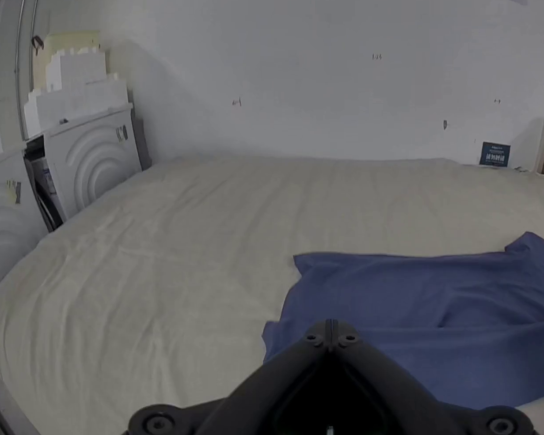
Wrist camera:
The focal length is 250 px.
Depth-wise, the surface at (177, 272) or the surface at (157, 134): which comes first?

The surface at (177, 272)

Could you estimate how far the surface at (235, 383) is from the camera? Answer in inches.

11 inches

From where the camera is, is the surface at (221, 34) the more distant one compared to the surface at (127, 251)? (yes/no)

Yes

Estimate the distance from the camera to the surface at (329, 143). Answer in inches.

43 inches

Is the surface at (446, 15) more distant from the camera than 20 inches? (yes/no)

Yes

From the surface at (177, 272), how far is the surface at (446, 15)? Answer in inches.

53 inches

